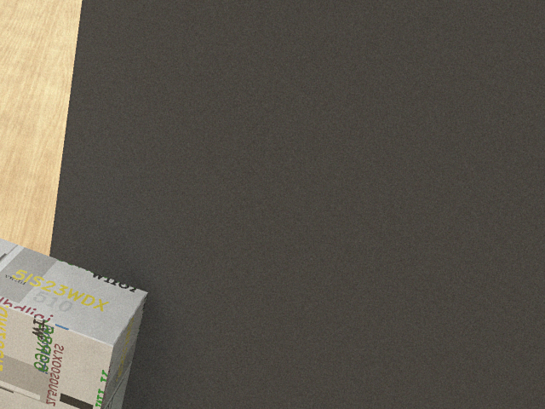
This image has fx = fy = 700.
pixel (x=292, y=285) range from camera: 389 millimetres
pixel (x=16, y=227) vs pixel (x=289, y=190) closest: pixel (x=289, y=190)
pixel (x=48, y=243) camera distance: 857 millimetres
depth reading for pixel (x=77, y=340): 462 millimetres
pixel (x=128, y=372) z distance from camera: 549 millimetres
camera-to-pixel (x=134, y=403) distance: 570 millimetres
